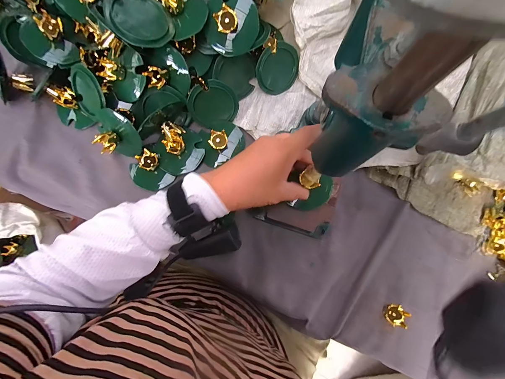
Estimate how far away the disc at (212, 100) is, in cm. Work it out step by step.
Edge pixels: (186, 103), (238, 103)
Actual size ≈ 8.0 cm
Size in pixels = 238 - 186 = 52 px
Focal length ≈ 240 px
Distance from the camera = focal length * actual size / size in pixels = 240 * 8.0 / 52 = 36.9 cm
